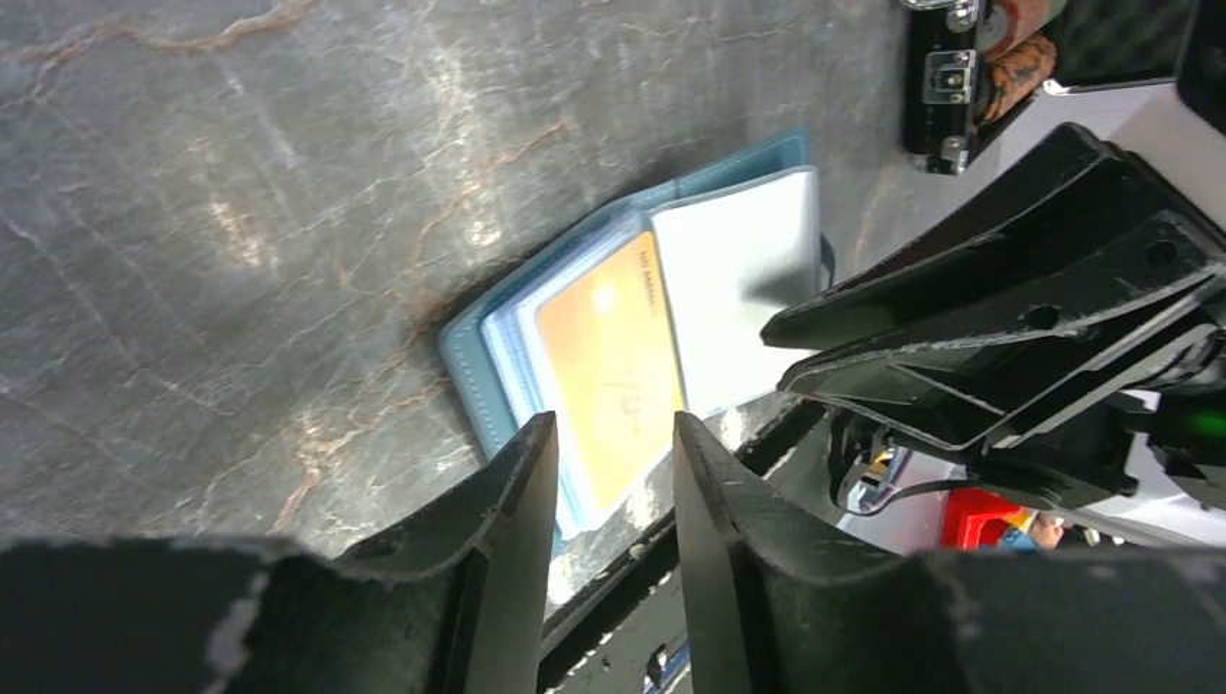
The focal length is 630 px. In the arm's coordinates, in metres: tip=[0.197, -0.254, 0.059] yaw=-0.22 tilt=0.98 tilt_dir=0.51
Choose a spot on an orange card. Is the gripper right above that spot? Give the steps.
Orange card: at (607, 362)
Going straight down, the gripper lands at: (502, 384)
Error right in the image ≈ 0.040 m
Error up in the image ≈ -0.002 m
Image right, in the arm's axes = (cos(yaw), sin(yaw)) = (cos(-0.22), sin(-0.22)) = (0.976, -0.218)
Image up, in the arm's axes = (-sin(yaw), cos(yaw)) = (0.218, 0.976)
Move = error right * image right + error up * image up = 0.040 * (0.976, -0.218) + (-0.002) * (0.218, 0.976) = (0.039, -0.011) m
New position = tip + move = (0.197, -0.254) + (0.039, -0.011) = (0.236, -0.265) m
Distance to move = sqrt(0.039^2 + (-0.011)^2) = 0.041 m
Lined up (within 0.02 m)? 0.041 >= 0.02, so no
